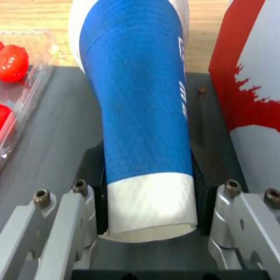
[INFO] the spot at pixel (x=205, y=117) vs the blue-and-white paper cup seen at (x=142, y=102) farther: spot at pixel (x=205, y=117)
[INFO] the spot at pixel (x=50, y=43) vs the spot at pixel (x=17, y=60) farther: spot at pixel (x=50, y=43)
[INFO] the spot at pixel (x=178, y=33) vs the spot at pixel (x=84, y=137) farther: spot at pixel (x=84, y=137)
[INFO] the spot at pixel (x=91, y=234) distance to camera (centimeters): 8.2
